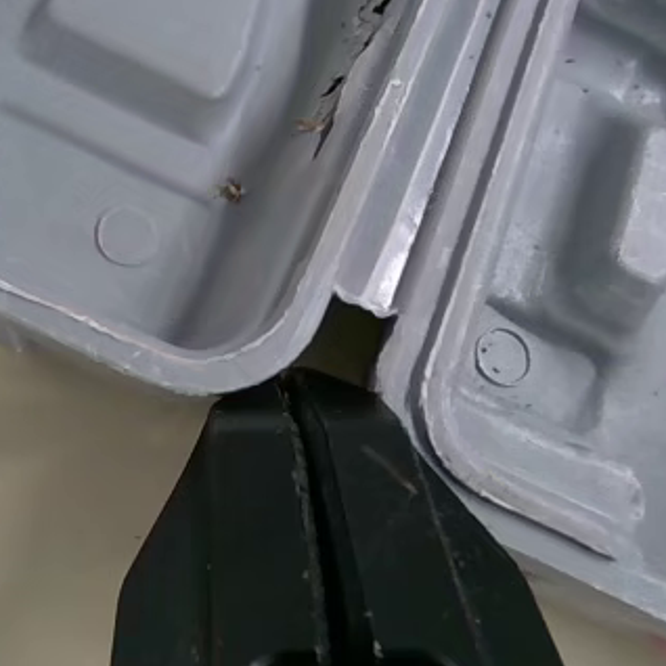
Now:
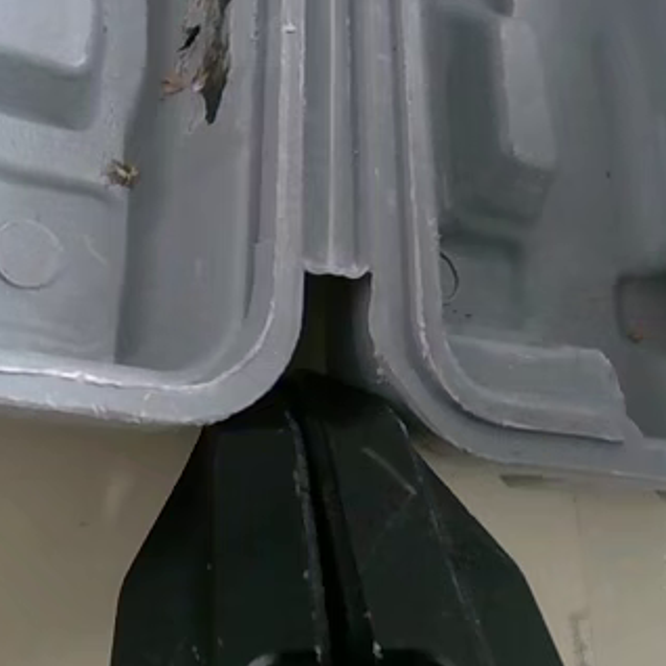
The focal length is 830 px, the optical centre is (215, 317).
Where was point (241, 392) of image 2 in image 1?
moved
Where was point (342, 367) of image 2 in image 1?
moved
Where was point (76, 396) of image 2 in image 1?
moved
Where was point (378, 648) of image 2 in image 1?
on the gripper
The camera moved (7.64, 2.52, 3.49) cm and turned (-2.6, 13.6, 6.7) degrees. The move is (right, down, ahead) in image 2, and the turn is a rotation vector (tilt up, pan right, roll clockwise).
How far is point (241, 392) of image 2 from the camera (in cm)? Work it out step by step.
In image 1: it moved, so can't triangulate
Depth by eye ≈ 7.1 cm
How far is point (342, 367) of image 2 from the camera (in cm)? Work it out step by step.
In image 1: it moved, so can't triangulate
Depth by eye ≈ 8.3 cm
